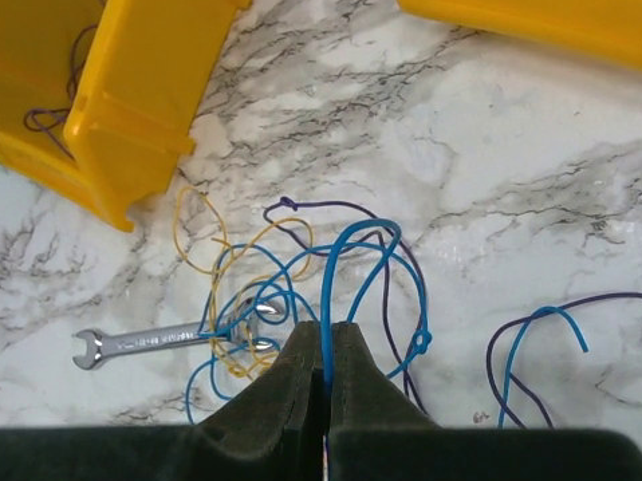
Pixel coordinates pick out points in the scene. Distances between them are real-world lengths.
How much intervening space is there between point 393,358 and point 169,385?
0.137 meters

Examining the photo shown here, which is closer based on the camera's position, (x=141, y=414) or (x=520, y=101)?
(x=520, y=101)

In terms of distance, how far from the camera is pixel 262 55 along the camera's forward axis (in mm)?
301

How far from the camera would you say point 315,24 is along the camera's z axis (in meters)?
0.288

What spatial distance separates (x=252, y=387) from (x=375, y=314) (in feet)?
0.529

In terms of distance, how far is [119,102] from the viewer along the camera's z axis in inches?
10.03

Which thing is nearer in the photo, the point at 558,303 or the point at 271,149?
the point at 558,303

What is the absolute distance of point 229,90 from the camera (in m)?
0.308

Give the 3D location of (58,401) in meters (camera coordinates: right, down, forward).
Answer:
(-0.169, 0.104, 0.342)

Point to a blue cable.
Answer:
[369,224]

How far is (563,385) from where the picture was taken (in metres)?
0.211

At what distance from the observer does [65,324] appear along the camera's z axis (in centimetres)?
34.7

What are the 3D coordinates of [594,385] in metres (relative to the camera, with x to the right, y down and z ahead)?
(0.112, 0.059, 0.205)

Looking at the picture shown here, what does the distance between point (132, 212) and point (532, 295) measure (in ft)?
0.782

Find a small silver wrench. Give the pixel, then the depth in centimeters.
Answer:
[154, 339], 31.0 centimeters

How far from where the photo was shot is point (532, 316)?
8.64 inches

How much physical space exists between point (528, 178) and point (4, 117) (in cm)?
30.0

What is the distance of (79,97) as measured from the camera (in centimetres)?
24.7

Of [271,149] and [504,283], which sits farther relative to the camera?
[271,149]
